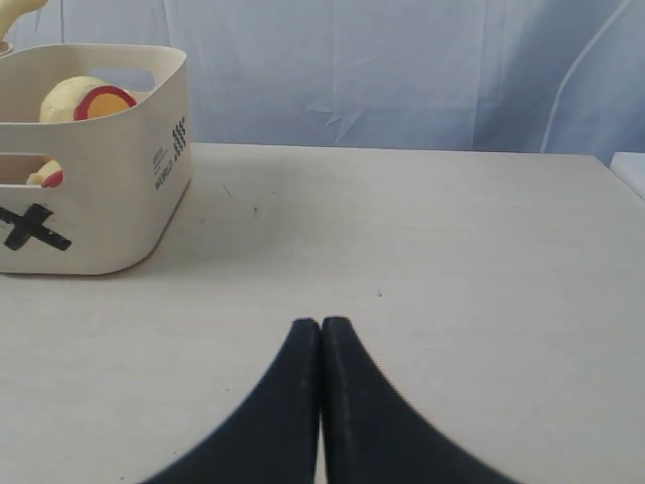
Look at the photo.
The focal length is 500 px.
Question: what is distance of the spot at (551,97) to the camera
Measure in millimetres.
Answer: 729 millimeters

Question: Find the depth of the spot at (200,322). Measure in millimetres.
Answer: 383 millimeters

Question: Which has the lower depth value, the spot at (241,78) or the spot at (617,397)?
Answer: The spot at (617,397)

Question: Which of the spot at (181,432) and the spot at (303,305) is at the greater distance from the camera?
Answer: The spot at (303,305)

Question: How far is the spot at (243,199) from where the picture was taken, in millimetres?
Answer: 547 millimeters

